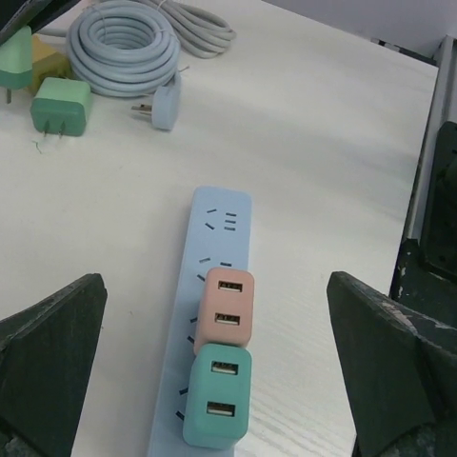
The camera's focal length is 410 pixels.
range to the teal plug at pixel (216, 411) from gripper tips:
6.7 cm
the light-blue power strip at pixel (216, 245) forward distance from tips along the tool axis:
9.0 cm
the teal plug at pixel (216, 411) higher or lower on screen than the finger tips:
lower
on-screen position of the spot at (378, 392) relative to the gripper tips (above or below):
below
